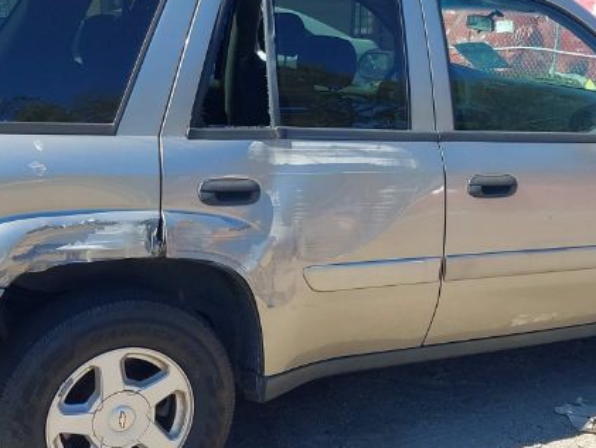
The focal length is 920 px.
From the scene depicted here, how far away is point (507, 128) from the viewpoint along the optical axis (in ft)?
12.1

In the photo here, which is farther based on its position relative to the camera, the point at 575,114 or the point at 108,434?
the point at 575,114

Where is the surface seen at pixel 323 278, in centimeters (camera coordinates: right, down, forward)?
(9, 19, 330)

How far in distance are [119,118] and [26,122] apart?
0.96ft

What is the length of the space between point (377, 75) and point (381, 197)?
0.48 m

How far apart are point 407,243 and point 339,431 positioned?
1.00m

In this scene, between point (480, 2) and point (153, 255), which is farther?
point (480, 2)

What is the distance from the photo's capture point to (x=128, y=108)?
299 centimetres

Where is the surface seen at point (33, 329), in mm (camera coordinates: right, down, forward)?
(-848, 337, 2952)

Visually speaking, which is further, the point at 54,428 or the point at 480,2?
the point at 480,2

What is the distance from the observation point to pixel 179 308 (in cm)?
316

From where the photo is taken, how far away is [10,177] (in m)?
2.78

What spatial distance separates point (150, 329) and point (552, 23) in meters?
2.20

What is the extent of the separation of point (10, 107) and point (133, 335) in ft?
2.71

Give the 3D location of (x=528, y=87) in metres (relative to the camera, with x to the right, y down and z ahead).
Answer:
(0.98, -0.58, 3.90)

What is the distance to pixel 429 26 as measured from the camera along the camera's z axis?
11.7 ft

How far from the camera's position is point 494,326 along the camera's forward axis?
12.6 feet

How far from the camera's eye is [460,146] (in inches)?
139

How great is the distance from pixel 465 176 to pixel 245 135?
89 cm

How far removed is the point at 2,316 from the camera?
303 cm

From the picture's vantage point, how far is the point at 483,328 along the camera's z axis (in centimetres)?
381
